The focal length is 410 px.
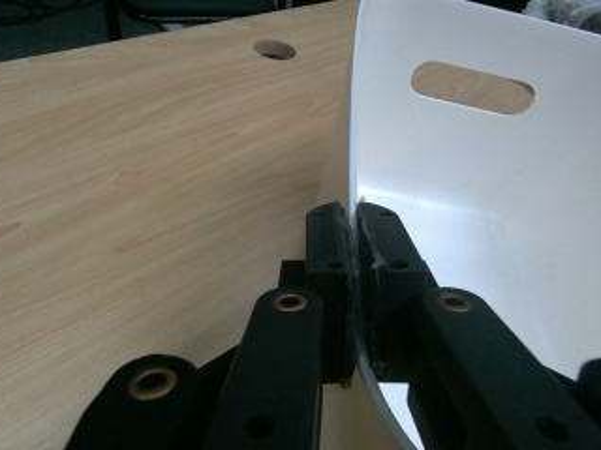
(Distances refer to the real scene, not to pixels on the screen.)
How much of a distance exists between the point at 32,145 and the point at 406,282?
1.074 ft

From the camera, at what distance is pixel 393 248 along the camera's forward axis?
8.4cm

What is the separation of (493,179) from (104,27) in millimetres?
1840

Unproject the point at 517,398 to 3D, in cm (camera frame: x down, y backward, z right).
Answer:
(2.2, -5.0, 2.7)

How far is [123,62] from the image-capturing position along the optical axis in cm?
40.5

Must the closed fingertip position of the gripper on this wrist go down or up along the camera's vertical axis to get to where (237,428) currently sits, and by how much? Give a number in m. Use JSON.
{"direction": "down", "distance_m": 0.016}

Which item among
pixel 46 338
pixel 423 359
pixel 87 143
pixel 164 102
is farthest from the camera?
pixel 164 102

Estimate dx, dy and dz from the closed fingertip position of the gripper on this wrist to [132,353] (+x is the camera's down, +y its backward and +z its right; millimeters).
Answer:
(60, -102, -101)

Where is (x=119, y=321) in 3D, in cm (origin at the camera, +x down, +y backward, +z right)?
(5.3, -22.6, -10.0)

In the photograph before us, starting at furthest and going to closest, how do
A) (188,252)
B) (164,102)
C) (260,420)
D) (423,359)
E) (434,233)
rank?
(164,102), (434,233), (188,252), (423,359), (260,420)

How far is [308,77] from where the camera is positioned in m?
0.446

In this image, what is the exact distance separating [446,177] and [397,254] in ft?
0.776

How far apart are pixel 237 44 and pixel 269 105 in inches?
5.04

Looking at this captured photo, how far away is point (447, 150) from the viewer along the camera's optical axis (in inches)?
11.26

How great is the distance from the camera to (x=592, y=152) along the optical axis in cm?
23.8

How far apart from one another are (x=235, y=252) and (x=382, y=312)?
202 millimetres

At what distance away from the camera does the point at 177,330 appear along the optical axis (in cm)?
22.8

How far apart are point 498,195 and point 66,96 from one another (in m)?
0.363

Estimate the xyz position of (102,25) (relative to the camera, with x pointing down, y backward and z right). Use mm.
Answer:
(-818, -1676, -809)

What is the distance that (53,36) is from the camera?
5.109ft

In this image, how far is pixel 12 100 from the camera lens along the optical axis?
1.111ft

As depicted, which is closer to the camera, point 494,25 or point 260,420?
point 260,420

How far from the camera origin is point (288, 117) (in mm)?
389

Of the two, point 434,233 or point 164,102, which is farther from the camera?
point 164,102

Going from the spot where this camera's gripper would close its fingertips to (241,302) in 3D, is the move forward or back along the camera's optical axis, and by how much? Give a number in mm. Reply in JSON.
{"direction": "forward", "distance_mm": 132}

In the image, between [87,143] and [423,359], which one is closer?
[423,359]

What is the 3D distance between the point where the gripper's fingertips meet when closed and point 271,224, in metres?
0.183
